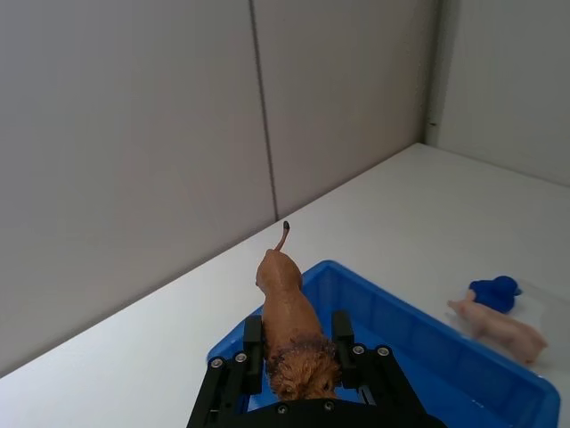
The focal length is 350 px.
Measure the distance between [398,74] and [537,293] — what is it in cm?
44.7

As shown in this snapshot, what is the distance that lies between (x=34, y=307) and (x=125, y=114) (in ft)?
0.737

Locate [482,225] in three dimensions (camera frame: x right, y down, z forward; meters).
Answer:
(0.310, 0.026, 0.551)

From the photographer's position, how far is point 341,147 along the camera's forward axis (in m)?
0.637

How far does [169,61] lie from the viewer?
0.376m

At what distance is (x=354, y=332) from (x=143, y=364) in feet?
0.767

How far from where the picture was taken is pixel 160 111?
1.271ft

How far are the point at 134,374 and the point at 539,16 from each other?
0.760 m

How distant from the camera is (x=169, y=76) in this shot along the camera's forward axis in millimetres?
381

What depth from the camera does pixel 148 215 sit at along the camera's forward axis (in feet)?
1.383

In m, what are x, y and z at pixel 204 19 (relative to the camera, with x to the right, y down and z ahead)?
(-0.091, -0.209, 0.385)

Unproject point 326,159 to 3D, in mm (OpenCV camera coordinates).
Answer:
(70, -87, 620)

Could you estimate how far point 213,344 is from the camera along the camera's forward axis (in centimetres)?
39.7

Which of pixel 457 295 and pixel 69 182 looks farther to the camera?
pixel 457 295

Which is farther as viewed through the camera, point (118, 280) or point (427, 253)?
point (427, 253)

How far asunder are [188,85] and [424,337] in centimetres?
36.4

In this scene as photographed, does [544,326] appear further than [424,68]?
No

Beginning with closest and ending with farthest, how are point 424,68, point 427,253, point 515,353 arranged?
point 515,353 < point 427,253 < point 424,68

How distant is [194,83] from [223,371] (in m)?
0.341

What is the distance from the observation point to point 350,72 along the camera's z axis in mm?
579

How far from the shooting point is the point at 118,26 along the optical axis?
33.0cm

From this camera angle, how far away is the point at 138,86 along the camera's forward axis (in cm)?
36.2

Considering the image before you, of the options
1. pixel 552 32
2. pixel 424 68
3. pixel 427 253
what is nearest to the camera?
pixel 427 253
